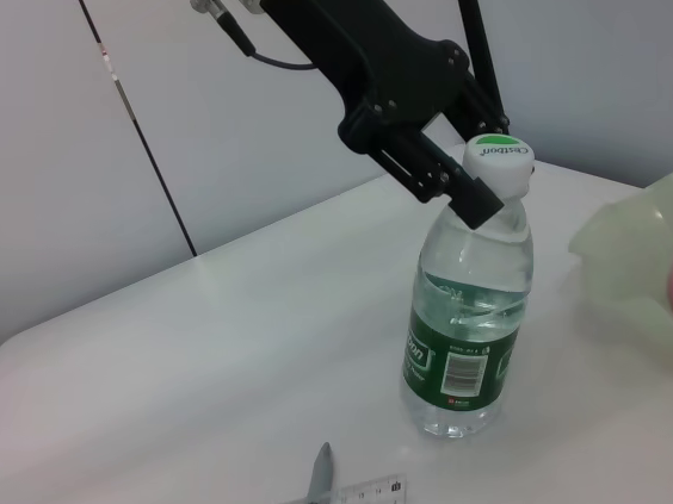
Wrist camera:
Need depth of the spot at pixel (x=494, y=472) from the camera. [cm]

Its depth is about 38.9 centimetres.

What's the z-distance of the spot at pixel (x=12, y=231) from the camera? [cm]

The spot at pixel (x=12, y=231) sits about 76.2 centimetres away.

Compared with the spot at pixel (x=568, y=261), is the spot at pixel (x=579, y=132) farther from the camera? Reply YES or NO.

YES

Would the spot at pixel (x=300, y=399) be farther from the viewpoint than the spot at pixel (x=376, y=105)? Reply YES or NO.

YES

